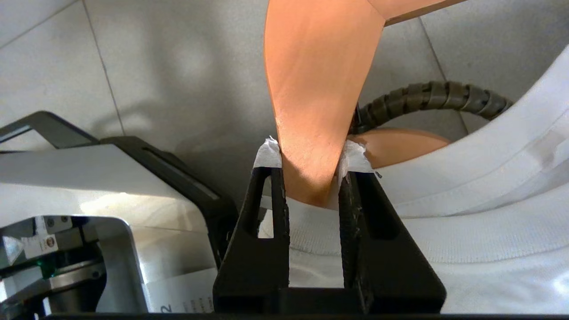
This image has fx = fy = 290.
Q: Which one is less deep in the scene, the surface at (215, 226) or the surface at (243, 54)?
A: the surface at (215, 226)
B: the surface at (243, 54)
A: A
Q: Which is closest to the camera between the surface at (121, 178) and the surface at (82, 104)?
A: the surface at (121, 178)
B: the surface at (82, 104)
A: A
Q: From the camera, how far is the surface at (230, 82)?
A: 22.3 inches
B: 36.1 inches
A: A
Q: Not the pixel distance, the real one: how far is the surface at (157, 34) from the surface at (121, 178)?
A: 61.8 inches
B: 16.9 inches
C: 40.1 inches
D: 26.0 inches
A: B
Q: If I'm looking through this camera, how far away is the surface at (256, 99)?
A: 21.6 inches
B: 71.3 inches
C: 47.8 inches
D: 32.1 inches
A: A
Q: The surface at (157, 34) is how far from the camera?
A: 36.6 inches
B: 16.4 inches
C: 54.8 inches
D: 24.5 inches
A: D
